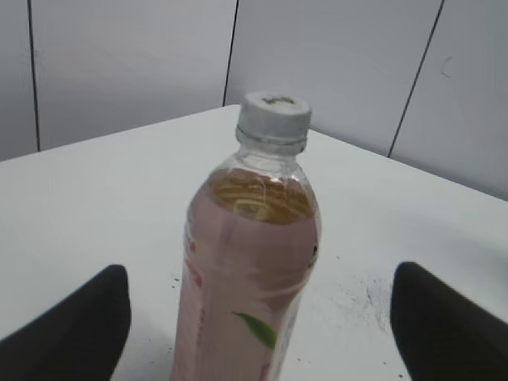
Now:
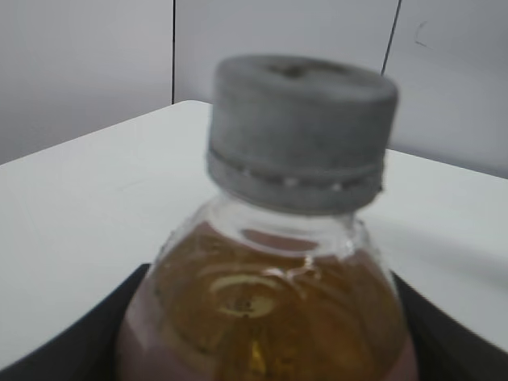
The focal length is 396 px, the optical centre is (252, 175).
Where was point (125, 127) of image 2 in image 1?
[183, 121]
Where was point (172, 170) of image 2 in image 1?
[216, 159]
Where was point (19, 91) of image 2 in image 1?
[105, 84]
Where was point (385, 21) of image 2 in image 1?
[414, 52]
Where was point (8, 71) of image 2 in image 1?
[99, 67]
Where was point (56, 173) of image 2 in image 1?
[128, 151]
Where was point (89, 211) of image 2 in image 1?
[152, 180]
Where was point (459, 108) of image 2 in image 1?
[474, 135]
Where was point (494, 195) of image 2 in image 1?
[492, 214]
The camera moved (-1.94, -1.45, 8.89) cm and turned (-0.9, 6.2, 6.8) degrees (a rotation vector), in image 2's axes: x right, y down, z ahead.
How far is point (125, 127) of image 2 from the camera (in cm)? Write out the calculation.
Match in image 1: (183, 121)
Lens distortion: small
Without the rotation = (183, 121) rotated by (0.9, -6.2, -6.8) degrees = (131, 125)
Parallax in x = 131 - 125 = 6 px, too small to triangulate
Depth by eye ≈ 50.1 cm
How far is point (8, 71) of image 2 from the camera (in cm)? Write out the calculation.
Match in image 1: (99, 67)
Lens distortion: small
Without the rotation = (99, 67) rotated by (0.9, -6.2, -6.8) degrees = (34, 77)
Parallax in x = 34 - 8 = 26 px
Pixels from centre = 34 - 252 = -218 px
Depth = (focal length * move right - pixels from centre * move ahead) / parallax = (396 * (-1.94) - (-218) * 8.89) / 26 = (-768.24 - (-1938.02)) / 26 = 1169.78 / 26 = 45.0 cm
